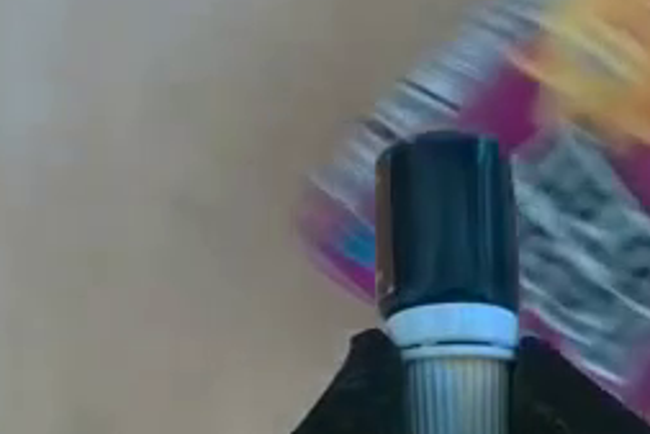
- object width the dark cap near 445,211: 1.8 cm
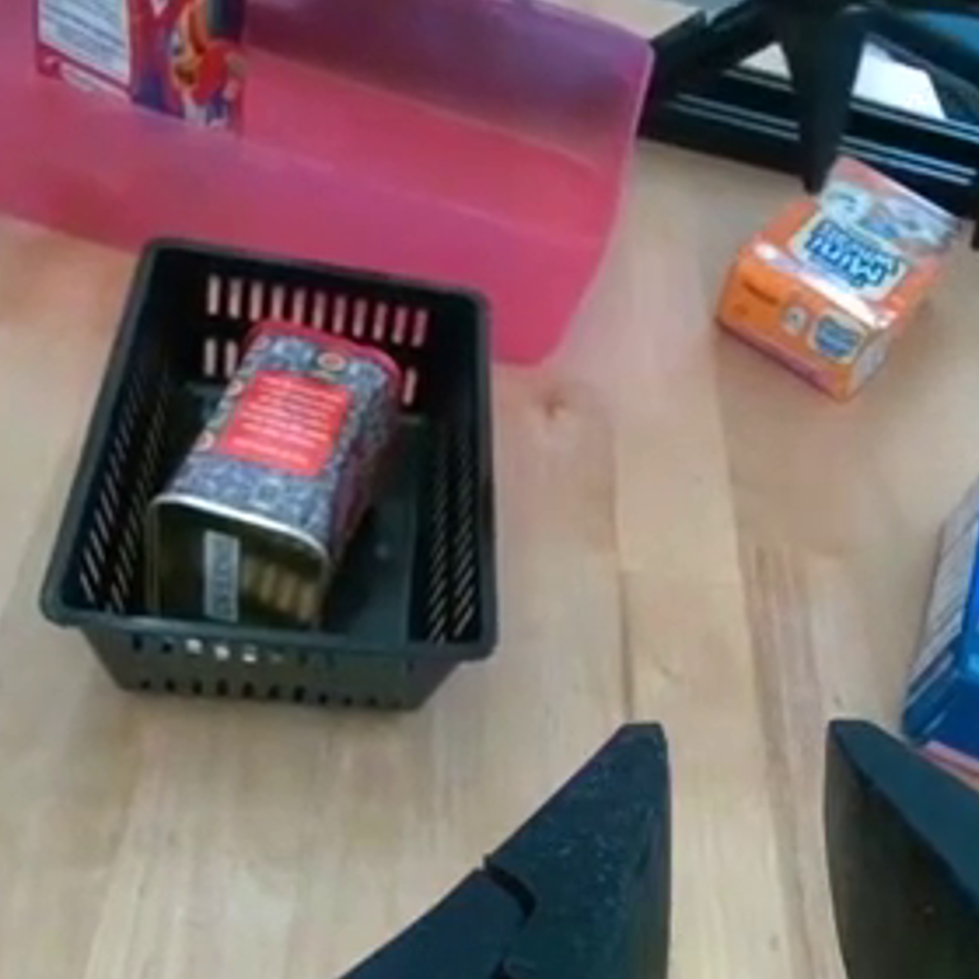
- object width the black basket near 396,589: 11.0 cm
